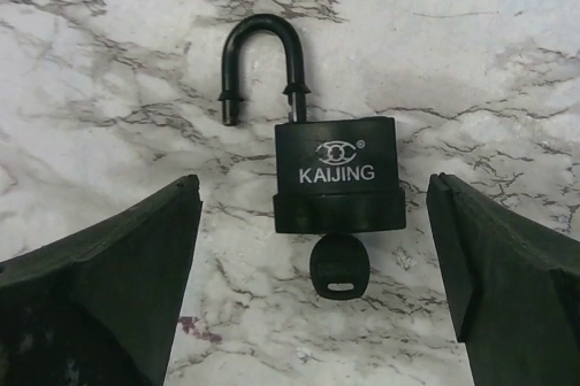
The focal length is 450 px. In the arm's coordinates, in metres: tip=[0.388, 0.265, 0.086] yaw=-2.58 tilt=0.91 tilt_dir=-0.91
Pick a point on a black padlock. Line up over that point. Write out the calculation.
Black padlock: at (340, 187)
Going straight down, the gripper lands at: (334, 176)
Gap right in the picture ≈ 0.002 m
Gap up in the picture ≈ -0.005 m
Picture right, in the arm's axes = (cos(yaw), sin(yaw)) = (cos(-2.58), sin(-2.58)) = (-0.846, -0.533)
Picture up, in the arm's axes = (-sin(yaw), cos(yaw)) = (0.533, -0.846)
Move = gap right × picture right + gap up × picture up = 0.002 × (-0.846, -0.533) + (-0.005) × (0.533, -0.846) = (-0.004, 0.003) m
Goal = tip + move = (0.388, 0.265) + (-0.004, 0.003) = (0.384, 0.268) m
Length of the move = √((-0.004)² + 0.003²) = 0.005 m
Lined up before the move (within 0.02 m)? 0.005 < 0.02, so yes
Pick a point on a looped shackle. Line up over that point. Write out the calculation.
Looped shackle: at (276, 25)
Going straight down, the gripper lands at: (334, 176)
Gap right in the picture ≈ -0.029 m
Gap up in the picture ≈ 0.069 m
Picture right, in the arm's axes = (cos(yaw), sin(yaw)) = (cos(-2.58), sin(-2.58)) = (-0.846, -0.533)
Picture up, in the arm's axes = (-sin(yaw), cos(yaw)) = (0.533, -0.846)
Move = gap right × picture right + gap up × picture up = -0.029 × (-0.846, -0.533) + 0.069 × (0.533, -0.846) = (0.061, -0.043) m
Goal = tip + move = (0.388, 0.265) + (0.061, -0.043) = (0.449, 0.222) m
Length of the move = √(0.061² + (-0.043)²) = 0.075 m
Lined up before the move (within 0.02 m)? 0.075 ≥ 0.02, so no
